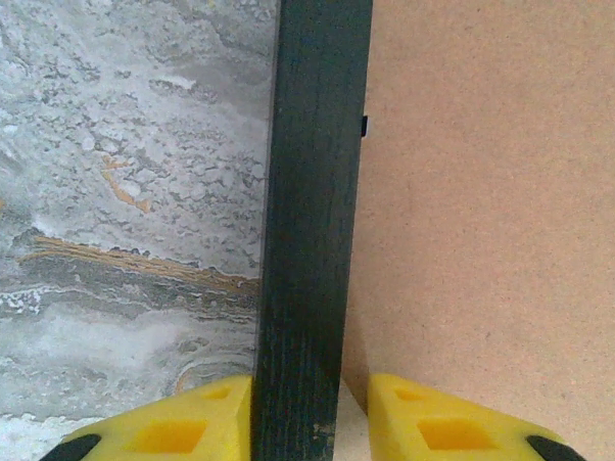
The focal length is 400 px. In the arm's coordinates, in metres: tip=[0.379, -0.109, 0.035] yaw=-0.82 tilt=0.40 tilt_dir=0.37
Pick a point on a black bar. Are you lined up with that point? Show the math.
Black bar: at (318, 99)
Going straight down, the gripper lands at: (312, 396)
Error right in the image ≈ 0.000 m
Error up in the image ≈ 0.064 m
Image right, in the arm's axes = (cos(yaw), sin(yaw)) = (cos(-0.82), sin(-0.82)) = (0.682, -0.731)
Image up, in the arm's axes = (-sin(yaw), cos(yaw)) = (0.731, 0.682)
Move = error right * image right + error up * image up = 0.000 * (0.682, -0.731) + 0.064 * (0.731, 0.682) = (0.047, 0.044) m
Goal = tip + move = (0.379, -0.109) + (0.047, 0.044) = (0.426, -0.065) m
Length of the move = sqrt(0.047^2 + 0.044^2) = 0.064 m
Lined up (within 0.02 m)? 0.064 >= 0.02, so no
